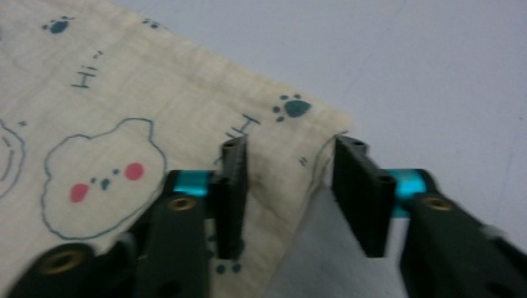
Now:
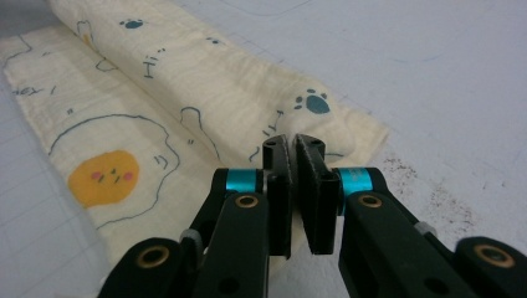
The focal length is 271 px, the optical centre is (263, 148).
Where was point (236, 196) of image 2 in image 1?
on the gripper
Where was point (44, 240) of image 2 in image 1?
out of view
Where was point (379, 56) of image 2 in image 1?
hidden
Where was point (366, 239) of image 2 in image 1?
on the gripper
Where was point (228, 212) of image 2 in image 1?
on the gripper
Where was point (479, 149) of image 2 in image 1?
out of view
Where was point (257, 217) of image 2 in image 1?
on the gripper
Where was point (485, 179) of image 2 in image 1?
out of view
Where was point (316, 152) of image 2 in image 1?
on the gripper
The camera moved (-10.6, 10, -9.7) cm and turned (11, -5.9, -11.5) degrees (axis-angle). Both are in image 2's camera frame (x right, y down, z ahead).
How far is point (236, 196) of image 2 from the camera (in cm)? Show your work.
Same point in image 1: it moves with the camera, so can't triangulate
Depth by eye ≈ 7.1 cm
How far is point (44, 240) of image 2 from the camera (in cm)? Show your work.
Same point in image 1: out of view, so can't triangulate
Depth by eye ≈ 12.3 cm
